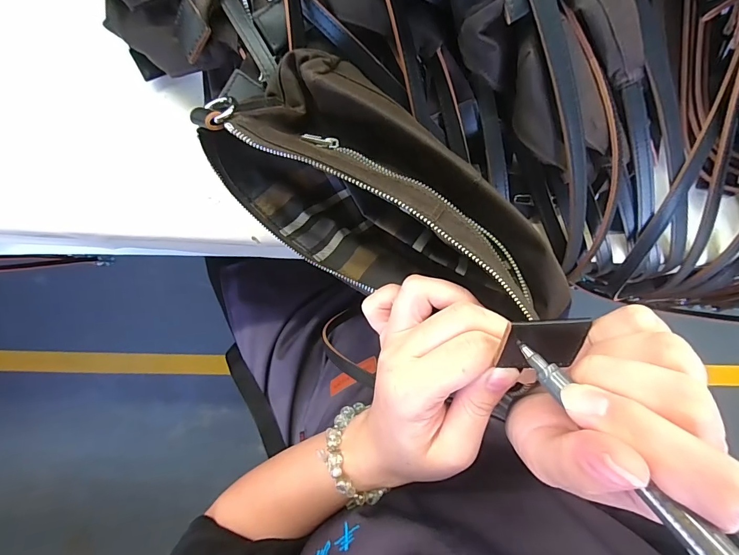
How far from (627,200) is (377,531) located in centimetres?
28.5

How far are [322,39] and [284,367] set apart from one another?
0.358m

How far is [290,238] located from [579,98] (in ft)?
0.627

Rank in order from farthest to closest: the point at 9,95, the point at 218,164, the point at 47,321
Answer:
the point at 47,321 → the point at 9,95 → the point at 218,164

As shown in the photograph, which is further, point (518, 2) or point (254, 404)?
point (254, 404)

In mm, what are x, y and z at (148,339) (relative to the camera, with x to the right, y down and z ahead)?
(-734, 207, 1259)

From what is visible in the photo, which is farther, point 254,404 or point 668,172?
point 254,404

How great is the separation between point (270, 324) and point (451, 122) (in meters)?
0.342

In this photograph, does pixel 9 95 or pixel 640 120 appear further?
pixel 9 95

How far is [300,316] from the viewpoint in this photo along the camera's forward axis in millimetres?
486

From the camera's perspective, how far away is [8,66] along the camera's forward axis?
0.391 m

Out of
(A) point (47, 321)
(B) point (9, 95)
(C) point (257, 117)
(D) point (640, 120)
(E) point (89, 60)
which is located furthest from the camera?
(A) point (47, 321)

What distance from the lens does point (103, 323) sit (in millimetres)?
1172

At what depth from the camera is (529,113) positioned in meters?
0.234

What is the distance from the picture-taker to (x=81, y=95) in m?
0.477

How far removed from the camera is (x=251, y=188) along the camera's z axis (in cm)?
24.3

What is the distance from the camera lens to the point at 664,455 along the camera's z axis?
10.3 centimetres

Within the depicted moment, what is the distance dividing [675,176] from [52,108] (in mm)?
616

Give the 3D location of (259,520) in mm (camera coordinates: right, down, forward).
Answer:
(-78, 172, 268)

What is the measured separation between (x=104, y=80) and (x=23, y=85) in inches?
4.77

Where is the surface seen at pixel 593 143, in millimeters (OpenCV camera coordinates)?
(145, -86, 245)

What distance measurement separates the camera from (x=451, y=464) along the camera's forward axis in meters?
0.176

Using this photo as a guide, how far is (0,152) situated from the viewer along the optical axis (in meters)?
0.382
